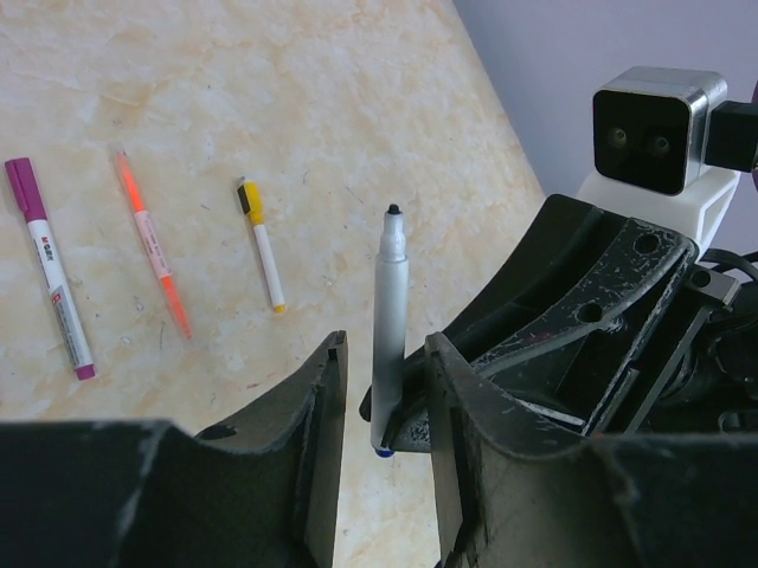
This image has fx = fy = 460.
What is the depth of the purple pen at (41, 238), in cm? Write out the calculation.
Actual size ≈ 13.8 cm
Endpoints: (16, 159), (86, 379)
Apparent size = √((86 - 16)² + (379 - 159)²) = 231 px
Depth = focal length × actual size / apparent size = 460 × 13.8 / 231 = 27.5 cm
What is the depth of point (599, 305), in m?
0.157
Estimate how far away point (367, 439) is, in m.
0.395
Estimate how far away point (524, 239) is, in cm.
19.2
